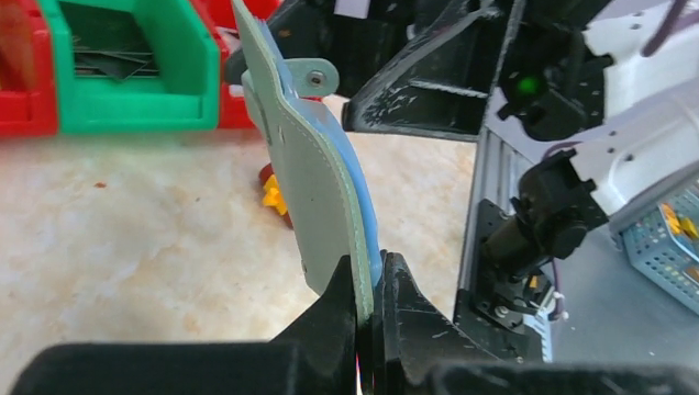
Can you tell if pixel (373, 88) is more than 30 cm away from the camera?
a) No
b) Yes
a)
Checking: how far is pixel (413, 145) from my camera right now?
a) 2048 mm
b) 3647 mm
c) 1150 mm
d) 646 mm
d)
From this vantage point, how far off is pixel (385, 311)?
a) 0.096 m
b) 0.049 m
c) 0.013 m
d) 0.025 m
a)
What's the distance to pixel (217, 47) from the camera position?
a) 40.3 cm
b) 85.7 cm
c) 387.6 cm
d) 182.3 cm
a)
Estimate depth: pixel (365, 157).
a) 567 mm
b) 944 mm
a)
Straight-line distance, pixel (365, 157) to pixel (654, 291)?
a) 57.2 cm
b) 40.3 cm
a)
